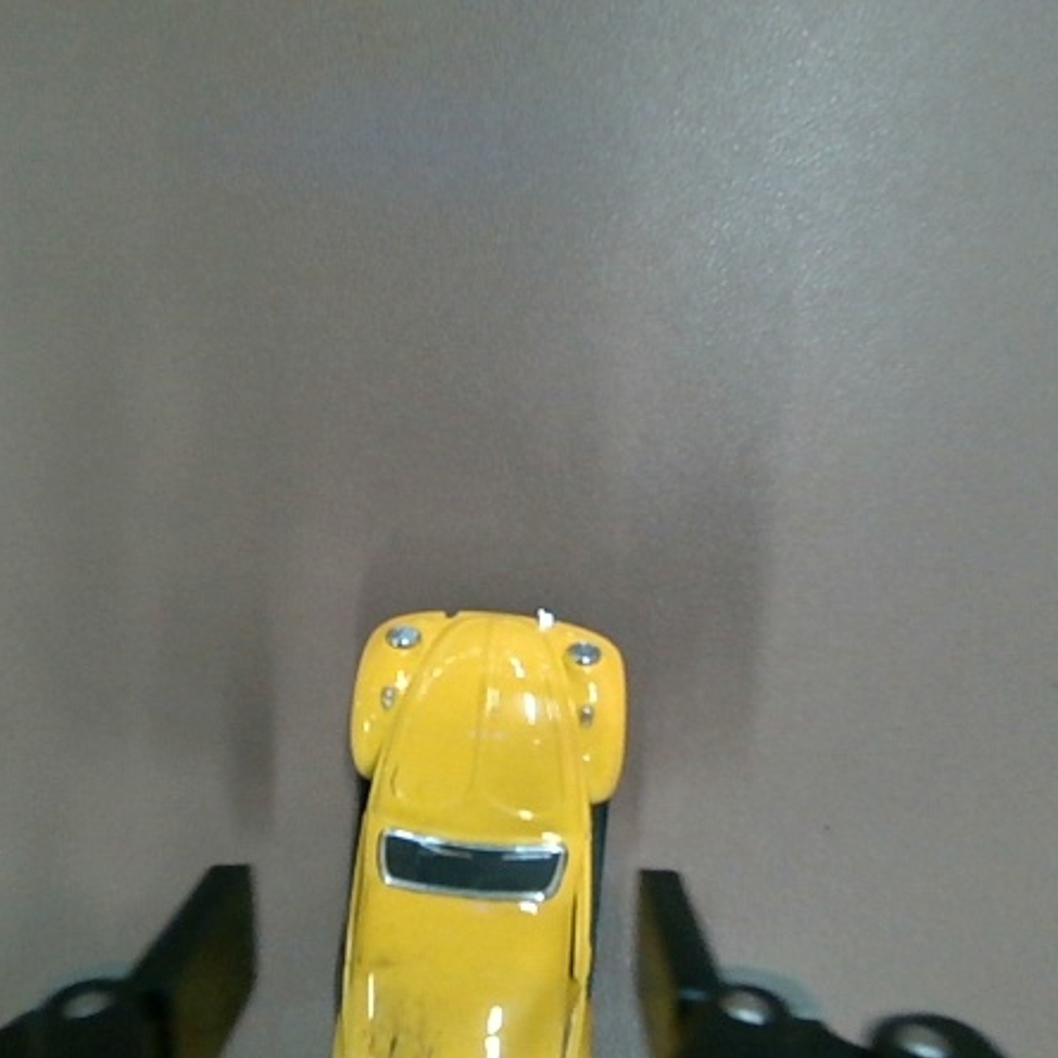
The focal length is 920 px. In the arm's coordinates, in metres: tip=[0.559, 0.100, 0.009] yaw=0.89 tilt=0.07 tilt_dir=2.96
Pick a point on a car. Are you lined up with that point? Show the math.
Car: pixel (471, 902)
Spot straight below the gripper: (451, 909)
Offset right in the picture ~ 0.005 m
Offset up in the picture ~ 0.009 m
Picture right, in the arm's axes = (cos(yaw), sin(yaw)) = (cos(0.89), sin(0.89)) = (0.629, 0.777)
Picture up, in the arm's axes = (-sin(yaw), cos(yaw)) = (-0.777, 0.629)
Move = offset right * picture right + offset up * picture up = 0.005 * (0.629, 0.777) + 0.009 * (-0.777, 0.629) = (-0.004, 0.010) m
Target = tip + move = (0.559, 0.100) + (-0.004, 0.010) = (0.555, 0.110) m
Length of the move = sqrt((-0.004)**2 + 0.010**2) = 0.011 m
Lined up (within 0.02 m)? 0.011 < 0.02, so yes
